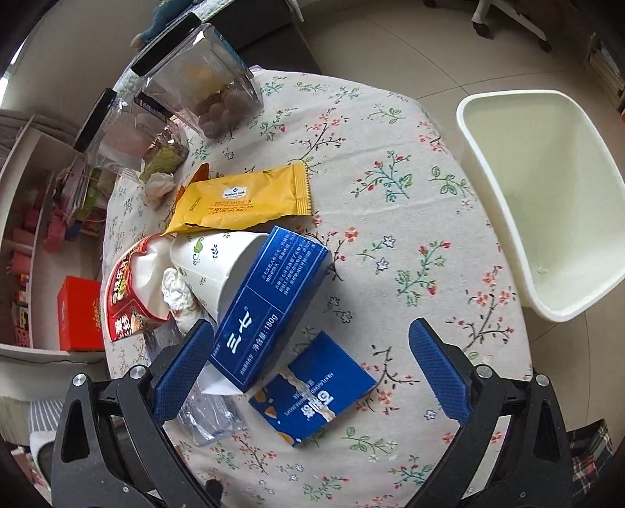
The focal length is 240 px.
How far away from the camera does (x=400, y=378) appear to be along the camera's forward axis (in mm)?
151

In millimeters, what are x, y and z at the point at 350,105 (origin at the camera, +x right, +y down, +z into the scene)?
(38, -155, 213)

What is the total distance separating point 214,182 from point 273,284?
133 mm

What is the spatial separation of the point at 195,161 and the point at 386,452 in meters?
0.385

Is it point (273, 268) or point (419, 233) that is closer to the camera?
point (273, 268)

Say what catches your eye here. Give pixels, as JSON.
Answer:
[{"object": "bin", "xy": [543, 203]}]

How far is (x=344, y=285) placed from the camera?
0.181m

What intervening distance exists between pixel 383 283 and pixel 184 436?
0.306 metres

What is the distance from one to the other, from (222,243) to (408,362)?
16.1cm

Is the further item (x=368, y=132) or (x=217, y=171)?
(x=217, y=171)

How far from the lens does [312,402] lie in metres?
0.153

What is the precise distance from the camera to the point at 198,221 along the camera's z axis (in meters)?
0.179

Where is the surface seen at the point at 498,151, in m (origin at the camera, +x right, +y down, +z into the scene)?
(0.234, -0.131, 0.215)

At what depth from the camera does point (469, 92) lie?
41.0 cm

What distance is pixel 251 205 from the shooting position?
19.4 centimetres

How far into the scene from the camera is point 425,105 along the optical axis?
451mm

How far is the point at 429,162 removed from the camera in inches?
6.73

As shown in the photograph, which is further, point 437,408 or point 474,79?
point 474,79
